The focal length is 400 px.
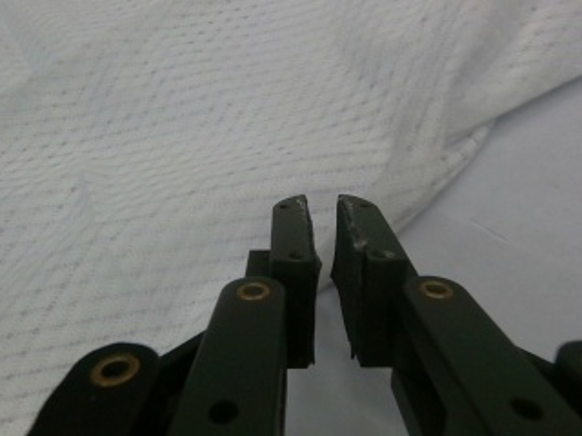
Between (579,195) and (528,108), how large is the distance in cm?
3.4

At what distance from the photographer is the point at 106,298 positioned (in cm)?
13.1

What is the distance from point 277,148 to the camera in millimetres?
146

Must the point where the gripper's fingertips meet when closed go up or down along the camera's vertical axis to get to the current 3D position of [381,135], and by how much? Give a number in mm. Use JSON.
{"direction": "up", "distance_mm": 35}

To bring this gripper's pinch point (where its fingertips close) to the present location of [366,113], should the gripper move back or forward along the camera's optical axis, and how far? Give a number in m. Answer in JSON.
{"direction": "forward", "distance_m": 0.031}

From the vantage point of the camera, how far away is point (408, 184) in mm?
123

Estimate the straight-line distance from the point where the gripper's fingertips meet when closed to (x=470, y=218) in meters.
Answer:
0.044

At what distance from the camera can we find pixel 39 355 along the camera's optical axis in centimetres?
12.2

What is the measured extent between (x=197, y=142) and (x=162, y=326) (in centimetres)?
7.6

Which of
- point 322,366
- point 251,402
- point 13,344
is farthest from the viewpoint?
point 13,344

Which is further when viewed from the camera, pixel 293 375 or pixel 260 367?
pixel 293 375

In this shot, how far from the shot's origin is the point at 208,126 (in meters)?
0.158

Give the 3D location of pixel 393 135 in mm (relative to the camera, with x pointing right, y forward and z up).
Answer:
(36, 136, 29)

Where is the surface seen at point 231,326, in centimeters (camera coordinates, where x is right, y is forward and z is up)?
(-0.9, 6.4, -1.7)

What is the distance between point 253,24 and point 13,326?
0.494 feet

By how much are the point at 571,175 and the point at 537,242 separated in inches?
1.00

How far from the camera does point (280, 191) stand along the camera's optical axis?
131 mm

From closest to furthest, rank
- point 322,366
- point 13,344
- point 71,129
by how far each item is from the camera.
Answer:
1. point 322,366
2. point 13,344
3. point 71,129

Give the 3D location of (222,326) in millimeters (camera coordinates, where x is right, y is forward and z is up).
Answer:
(-11, 64, -17)

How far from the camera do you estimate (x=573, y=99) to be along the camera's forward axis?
12.7 centimetres

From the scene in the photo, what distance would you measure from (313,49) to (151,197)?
89 millimetres

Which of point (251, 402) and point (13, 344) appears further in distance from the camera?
point (13, 344)

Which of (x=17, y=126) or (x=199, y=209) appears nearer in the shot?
(x=199, y=209)

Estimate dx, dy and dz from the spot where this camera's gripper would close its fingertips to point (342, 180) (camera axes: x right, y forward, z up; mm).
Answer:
(5, 9, 18)

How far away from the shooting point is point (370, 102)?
14.5cm

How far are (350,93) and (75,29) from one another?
14.9 centimetres

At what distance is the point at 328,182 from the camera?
0.405ft
